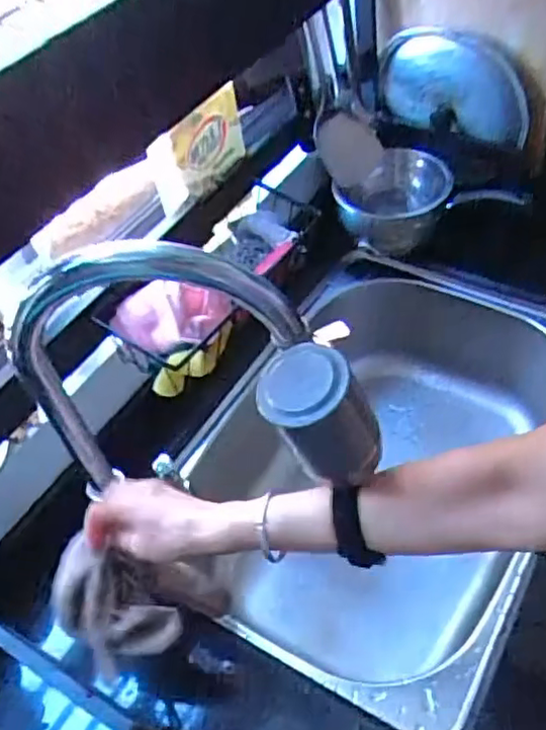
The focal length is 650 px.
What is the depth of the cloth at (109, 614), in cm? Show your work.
Endpoints: (73, 536), (170, 650)
Real size ≈ 12.6 cm
Apparent size = sqrt((170 - 73)^2 + (650 - 536)^2) = 150 px
Distance = focal length * real size / apparent size = 650 * 12.6 / 150 = 54.6 cm
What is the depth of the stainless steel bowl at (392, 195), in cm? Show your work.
Endpoints: (331, 188), (453, 188)
Real size ≈ 17.0 cm
Apparent size = 453 - 331 = 122 px
Distance = focal length * real size / apparent size = 650 * 17.0 / 122 = 90.6 cm
